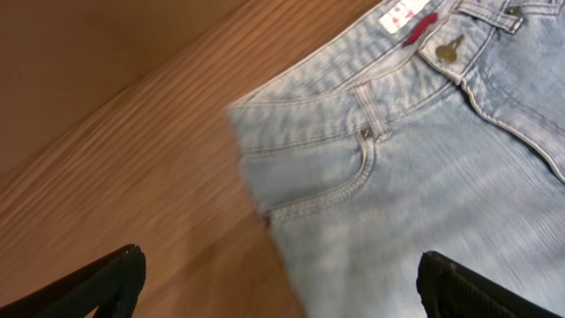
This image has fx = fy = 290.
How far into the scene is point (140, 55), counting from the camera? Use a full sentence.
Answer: The image puts point (140, 55) at a depth of 0.245 m.
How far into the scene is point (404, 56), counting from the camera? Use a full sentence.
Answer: The image puts point (404, 56) at a depth of 0.253 m.
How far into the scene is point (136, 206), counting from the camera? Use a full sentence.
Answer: The image puts point (136, 206) at a depth of 0.251 m.
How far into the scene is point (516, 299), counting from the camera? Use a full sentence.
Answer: The image puts point (516, 299) at a depth of 0.063 m.
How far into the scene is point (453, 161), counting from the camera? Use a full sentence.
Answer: The image puts point (453, 161) at a depth of 0.234 m.
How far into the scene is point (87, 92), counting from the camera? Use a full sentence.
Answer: The image puts point (87, 92) at a depth of 0.243 m.
